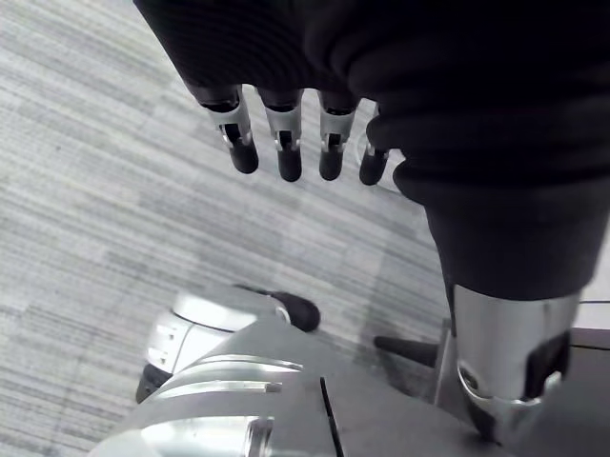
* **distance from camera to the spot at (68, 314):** 48.0 centimetres.
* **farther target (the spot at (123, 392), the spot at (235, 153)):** The spot at (123, 392).
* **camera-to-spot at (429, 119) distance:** 4.8 centimetres.
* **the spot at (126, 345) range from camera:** 49.5 centimetres.
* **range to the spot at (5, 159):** 49.9 centimetres.
